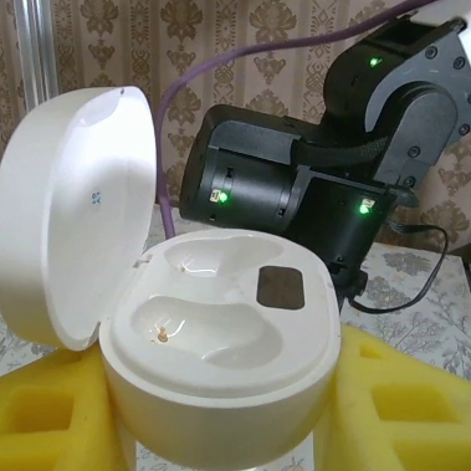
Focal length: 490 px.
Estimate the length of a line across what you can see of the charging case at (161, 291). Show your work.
Real size ~ 5.9 cm
Edges: (7, 146), (309, 429)
Size in the image = sqrt((309 - 7)**2 + (429 - 146)**2) = 414 px
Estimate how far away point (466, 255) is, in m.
0.72
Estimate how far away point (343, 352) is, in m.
0.08
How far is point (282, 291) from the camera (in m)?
0.09
